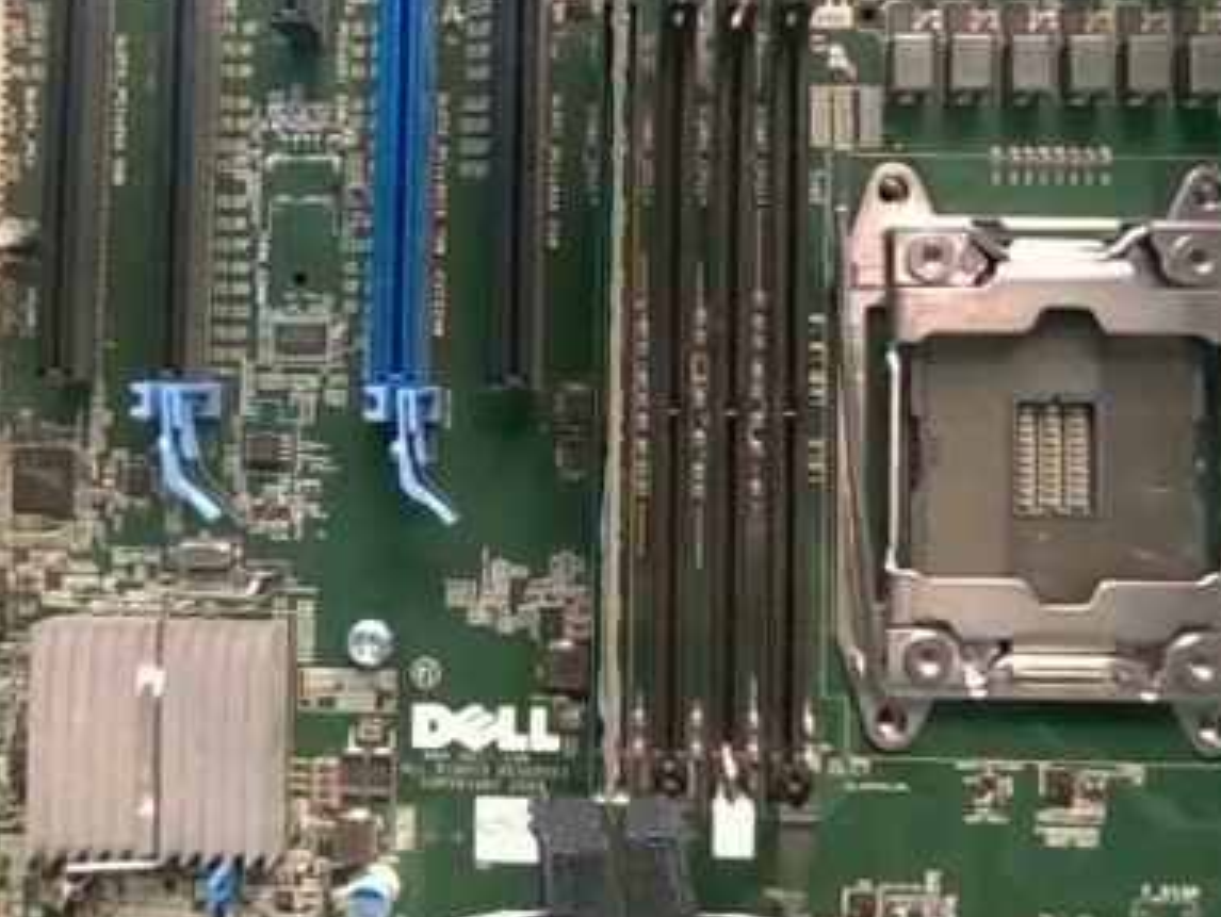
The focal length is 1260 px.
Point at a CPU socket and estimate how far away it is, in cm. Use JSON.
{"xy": [1046, 410], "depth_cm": 22.3}
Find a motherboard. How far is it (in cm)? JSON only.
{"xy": [704, 234], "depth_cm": 22.8}
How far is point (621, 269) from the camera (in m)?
0.228
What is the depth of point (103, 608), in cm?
23.2
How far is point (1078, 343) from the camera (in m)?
0.223
